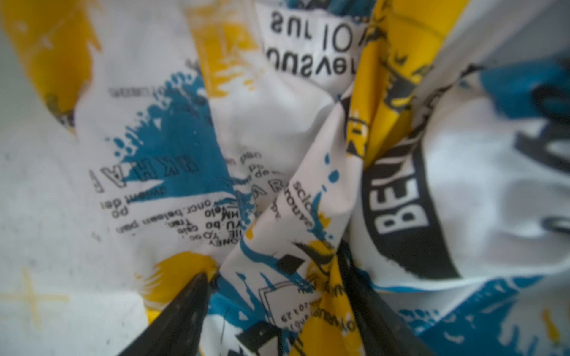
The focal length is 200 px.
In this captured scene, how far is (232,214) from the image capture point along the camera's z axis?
0.296 ft

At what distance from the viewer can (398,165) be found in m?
0.065

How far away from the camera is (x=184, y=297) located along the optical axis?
7.6 cm

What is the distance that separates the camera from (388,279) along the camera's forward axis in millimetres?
72

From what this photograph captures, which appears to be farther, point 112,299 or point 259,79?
point 112,299

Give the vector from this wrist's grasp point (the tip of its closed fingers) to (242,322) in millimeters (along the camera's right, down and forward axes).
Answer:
(-16, 18, 4)

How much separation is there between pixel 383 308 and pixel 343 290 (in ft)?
0.046

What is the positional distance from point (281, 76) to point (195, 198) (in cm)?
5.9

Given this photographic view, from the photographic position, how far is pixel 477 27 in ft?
0.197

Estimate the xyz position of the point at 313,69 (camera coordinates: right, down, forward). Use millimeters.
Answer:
(12, -34, 70)

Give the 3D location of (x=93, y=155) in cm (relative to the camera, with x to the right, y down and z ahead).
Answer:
(-7.4, -0.6, 8.0)

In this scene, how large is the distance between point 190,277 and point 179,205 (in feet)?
0.112

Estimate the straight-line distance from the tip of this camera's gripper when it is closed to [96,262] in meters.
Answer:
0.085

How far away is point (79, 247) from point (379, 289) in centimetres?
13.3

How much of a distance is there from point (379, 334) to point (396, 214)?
42mm

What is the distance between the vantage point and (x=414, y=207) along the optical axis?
64mm

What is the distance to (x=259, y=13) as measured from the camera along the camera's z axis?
0.210 feet

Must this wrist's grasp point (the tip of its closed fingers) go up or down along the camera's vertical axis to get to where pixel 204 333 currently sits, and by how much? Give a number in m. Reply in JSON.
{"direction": "down", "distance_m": 0.025}

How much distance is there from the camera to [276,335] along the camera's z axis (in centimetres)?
9.6

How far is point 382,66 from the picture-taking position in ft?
0.204

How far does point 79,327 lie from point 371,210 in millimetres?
151

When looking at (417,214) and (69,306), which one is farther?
(69,306)

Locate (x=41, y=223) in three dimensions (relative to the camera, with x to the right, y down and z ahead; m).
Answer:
(-0.105, 0.022, 0.089)

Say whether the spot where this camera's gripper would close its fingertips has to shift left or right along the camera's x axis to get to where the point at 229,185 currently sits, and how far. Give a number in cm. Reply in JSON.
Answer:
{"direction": "left", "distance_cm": 2.0}

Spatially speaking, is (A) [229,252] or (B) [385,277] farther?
(A) [229,252]
